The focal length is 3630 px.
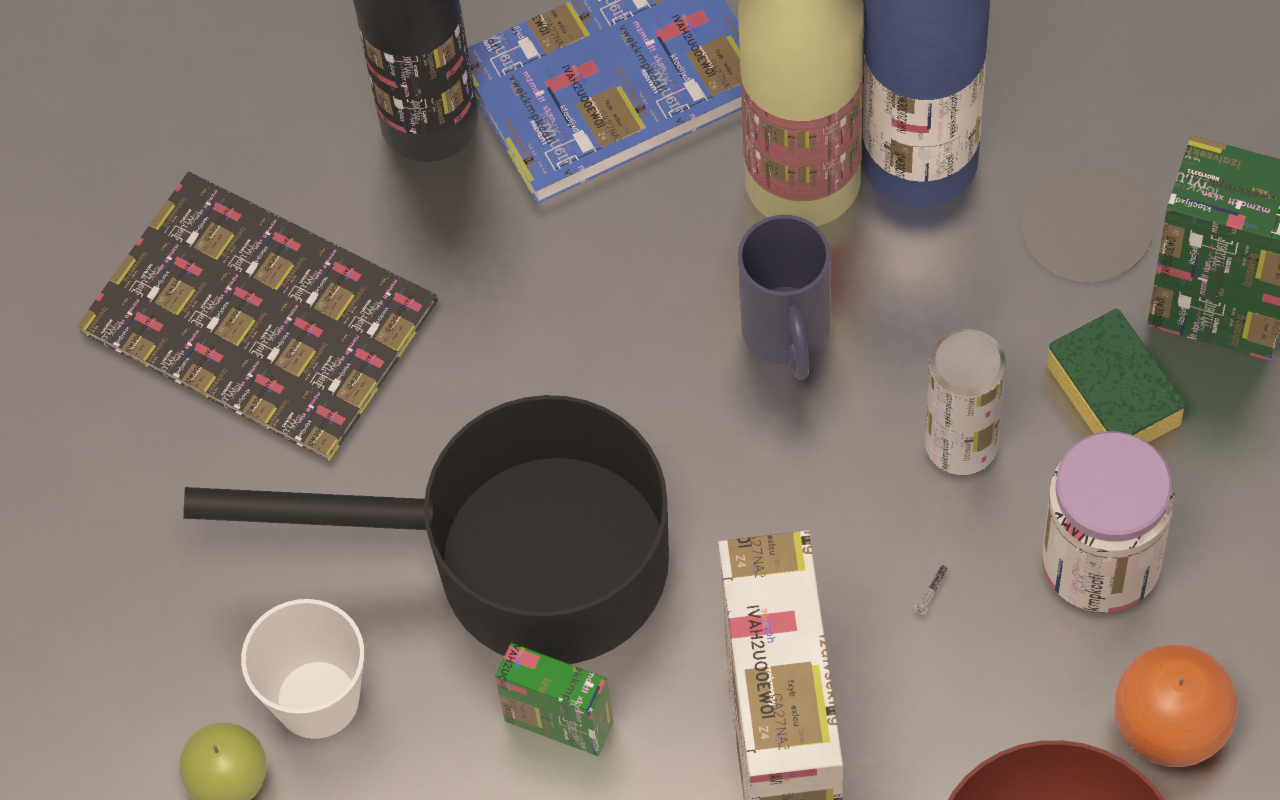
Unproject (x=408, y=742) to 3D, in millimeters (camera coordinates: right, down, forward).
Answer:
(-163, 241, 2555)

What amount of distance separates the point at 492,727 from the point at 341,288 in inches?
14.51

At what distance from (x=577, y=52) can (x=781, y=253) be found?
255mm

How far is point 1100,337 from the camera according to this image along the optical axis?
2635 mm

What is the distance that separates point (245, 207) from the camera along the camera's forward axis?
2.745m

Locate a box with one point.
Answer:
(779,670)

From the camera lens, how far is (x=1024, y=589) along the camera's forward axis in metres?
2.586

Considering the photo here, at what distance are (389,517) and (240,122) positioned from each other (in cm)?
41.7

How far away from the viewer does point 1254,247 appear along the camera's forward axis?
2525mm

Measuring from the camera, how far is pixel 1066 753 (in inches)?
97.38

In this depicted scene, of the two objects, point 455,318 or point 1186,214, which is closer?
point 1186,214

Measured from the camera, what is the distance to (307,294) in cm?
270.8

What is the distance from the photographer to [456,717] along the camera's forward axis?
8.406ft

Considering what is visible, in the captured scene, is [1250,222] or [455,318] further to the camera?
[455,318]

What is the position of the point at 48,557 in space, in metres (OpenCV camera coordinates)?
(-0.429, 0.114, 2.633)

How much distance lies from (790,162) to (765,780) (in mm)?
537

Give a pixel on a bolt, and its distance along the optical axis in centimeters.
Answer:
(930, 591), 258.0 centimeters

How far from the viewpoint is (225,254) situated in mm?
2727
